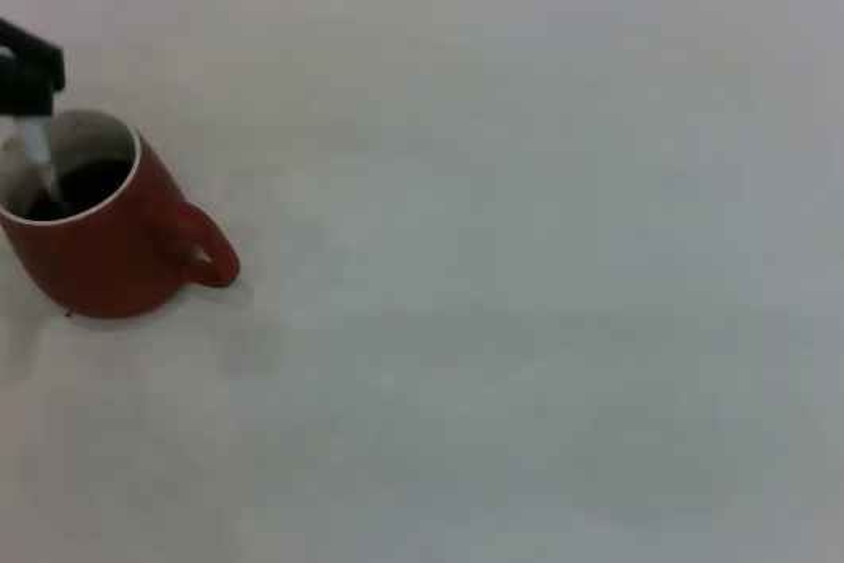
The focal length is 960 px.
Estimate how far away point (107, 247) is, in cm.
50.2
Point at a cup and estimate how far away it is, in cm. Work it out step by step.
Pixel: (104, 261)
Edge pixels: (35, 280), (167, 171)
Span in pixels = √((167 - 35)² + (280 - 171)²) = 171 px
Physical span ≈ 9.1 cm
Depth = focal length · physical span / span in pixels = 960 · 9.1 / 171 = 51.1 cm
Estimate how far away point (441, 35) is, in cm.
65.7
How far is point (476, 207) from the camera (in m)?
0.59
